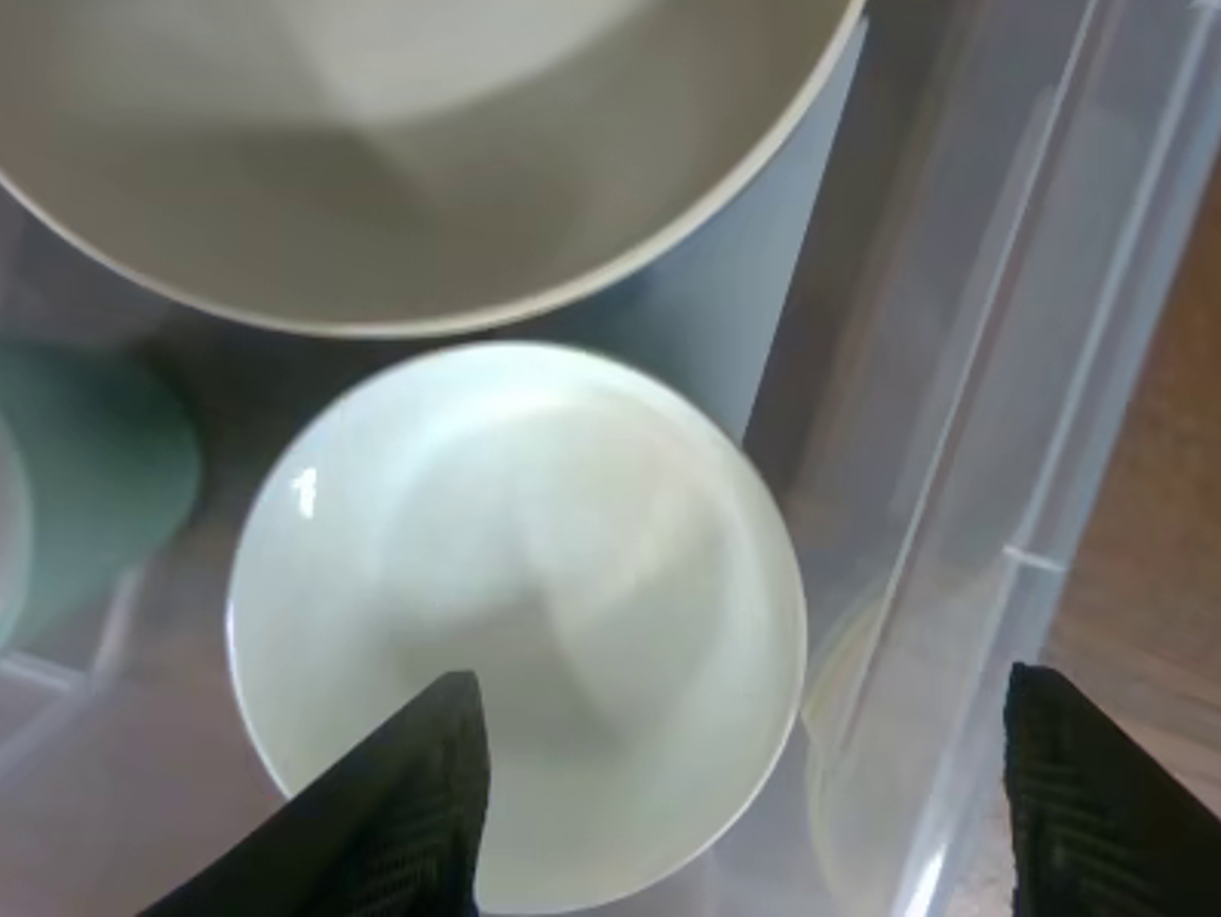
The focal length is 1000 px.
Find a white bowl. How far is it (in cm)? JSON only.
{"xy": [519, 529], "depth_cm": 24.8}
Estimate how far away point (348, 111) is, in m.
0.237
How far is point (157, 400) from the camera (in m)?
0.258
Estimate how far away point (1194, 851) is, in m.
0.062
